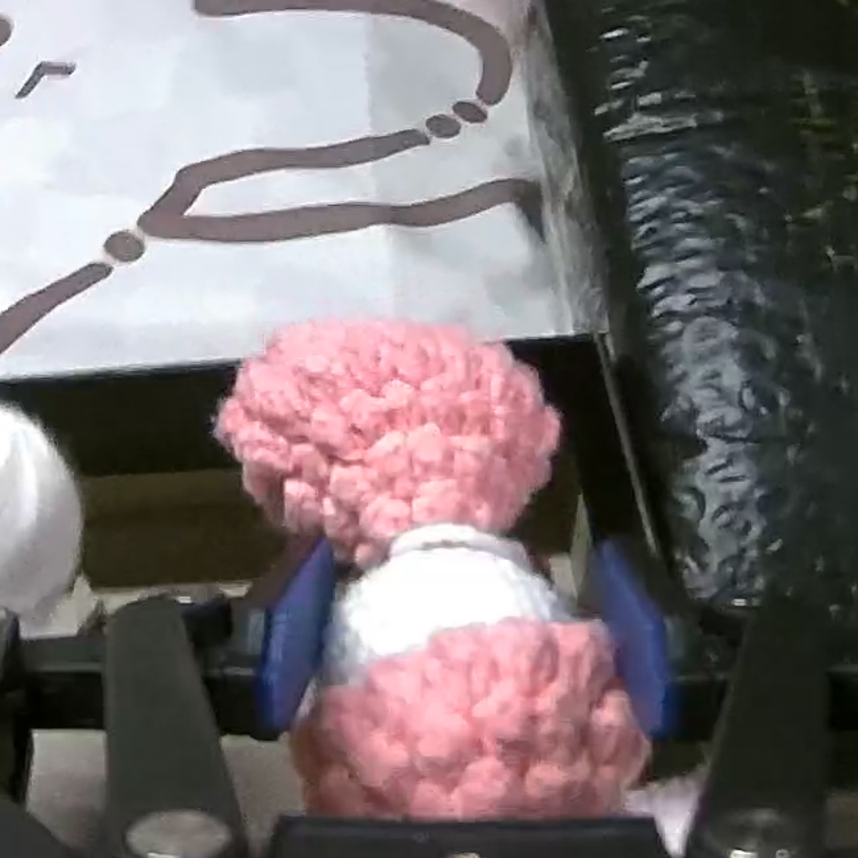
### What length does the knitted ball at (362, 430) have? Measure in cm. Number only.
4.8

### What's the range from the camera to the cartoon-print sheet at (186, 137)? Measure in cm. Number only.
33.4

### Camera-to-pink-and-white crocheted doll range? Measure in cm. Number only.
10.8

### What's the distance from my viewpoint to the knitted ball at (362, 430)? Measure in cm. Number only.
14.5

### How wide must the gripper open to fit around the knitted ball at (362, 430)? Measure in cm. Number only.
3.3

